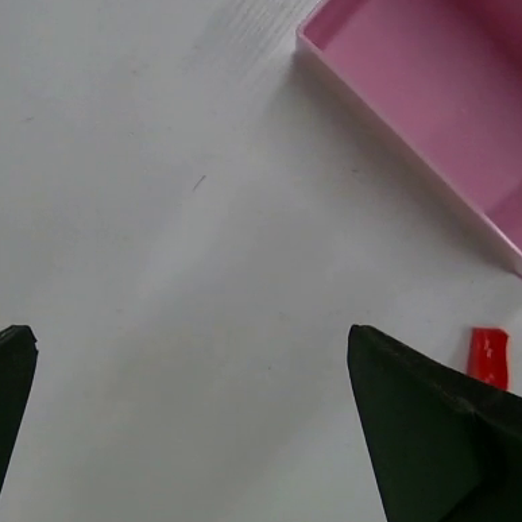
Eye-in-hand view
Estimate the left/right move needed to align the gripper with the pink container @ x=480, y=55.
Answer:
Right by 0.136 m.
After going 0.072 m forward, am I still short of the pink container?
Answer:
Yes.
